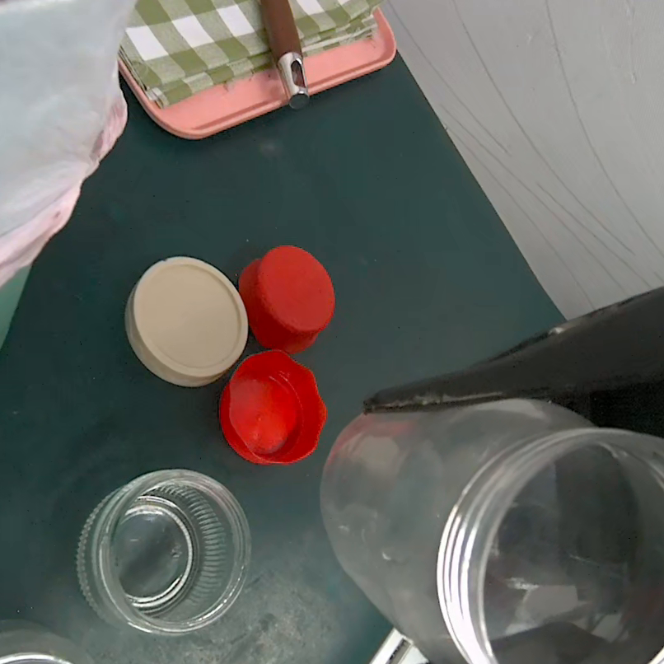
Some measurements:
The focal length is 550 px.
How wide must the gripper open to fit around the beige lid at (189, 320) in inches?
Close to 3.1 in.
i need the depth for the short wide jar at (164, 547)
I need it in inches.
It's about 13.2 in away.
